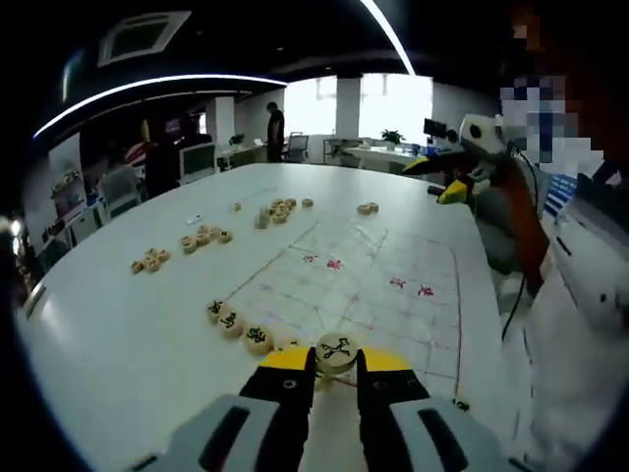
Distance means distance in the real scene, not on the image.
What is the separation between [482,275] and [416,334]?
0.171 m

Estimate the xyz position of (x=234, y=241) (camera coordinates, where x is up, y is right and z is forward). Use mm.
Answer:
(22, -160, 326)

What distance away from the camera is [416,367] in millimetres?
148

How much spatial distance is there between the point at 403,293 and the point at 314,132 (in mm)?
5426

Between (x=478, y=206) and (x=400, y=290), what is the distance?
1284 mm

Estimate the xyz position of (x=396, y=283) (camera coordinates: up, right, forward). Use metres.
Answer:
(-0.036, 0.082, 0.242)

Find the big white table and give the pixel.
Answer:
(118, 325)

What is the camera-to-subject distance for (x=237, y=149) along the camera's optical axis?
3.635 metres

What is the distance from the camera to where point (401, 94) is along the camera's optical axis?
3.404m

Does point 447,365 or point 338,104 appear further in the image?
point 338,104

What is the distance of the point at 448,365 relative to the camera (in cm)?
14.4

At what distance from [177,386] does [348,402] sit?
14.6cm

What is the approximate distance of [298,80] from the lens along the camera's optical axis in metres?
4.030

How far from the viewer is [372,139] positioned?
416.3 cm

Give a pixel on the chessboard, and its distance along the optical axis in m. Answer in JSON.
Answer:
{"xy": [373, 285], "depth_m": 0.239}

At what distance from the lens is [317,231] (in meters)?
0.355

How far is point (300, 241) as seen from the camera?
0.326 m

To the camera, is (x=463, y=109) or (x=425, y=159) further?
(x=463, y=109)

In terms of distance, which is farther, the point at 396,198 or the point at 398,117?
the point at 398,117
